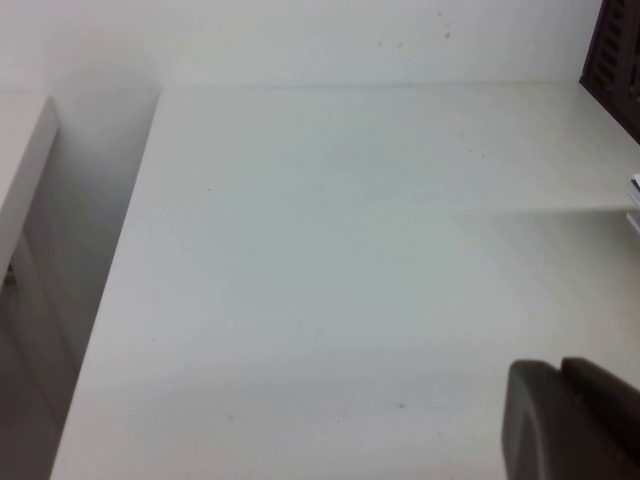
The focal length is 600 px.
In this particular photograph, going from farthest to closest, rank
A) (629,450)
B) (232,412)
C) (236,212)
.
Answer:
(236,212) → (232,412) → (629,450)

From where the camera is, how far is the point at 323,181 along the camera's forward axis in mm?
466

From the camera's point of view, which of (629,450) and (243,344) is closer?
(629,450)

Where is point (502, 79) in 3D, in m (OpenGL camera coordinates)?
(0.184, 0.167, -0.600)

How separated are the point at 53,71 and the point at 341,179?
29.4 centimetres

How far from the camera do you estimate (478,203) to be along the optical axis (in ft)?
1.46

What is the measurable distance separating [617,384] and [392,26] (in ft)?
1.68

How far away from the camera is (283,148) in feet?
1.65

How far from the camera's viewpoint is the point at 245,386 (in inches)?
12.45

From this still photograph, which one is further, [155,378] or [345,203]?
[345,203]

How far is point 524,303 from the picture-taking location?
1.201 ft

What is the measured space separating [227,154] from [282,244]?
124mm

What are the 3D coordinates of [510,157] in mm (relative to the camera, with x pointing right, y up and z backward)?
(158, 74, -495)

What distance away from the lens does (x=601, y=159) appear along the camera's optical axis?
0.49 metres

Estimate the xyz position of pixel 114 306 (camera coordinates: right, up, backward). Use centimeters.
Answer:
(-12.0, -3.5, -36.0)

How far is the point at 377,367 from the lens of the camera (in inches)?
12.89

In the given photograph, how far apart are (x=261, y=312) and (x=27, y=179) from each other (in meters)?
0.27

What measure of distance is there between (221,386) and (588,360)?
0.20 m

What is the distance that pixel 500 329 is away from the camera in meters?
0.35

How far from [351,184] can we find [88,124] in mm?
290

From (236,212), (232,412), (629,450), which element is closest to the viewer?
(629,450)

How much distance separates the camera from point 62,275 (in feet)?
2.34
